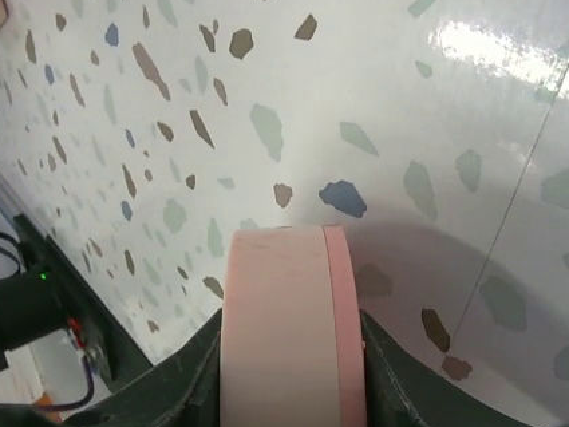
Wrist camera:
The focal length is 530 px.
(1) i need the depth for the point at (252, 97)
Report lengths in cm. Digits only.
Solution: 18.1
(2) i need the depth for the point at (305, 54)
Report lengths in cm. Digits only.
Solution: 15.4
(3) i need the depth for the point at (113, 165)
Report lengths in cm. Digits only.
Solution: 30.4
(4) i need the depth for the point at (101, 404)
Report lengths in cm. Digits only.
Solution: 8.1
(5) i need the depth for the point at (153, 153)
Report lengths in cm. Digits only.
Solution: 25.7
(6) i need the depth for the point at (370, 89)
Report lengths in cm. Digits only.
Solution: 14.0
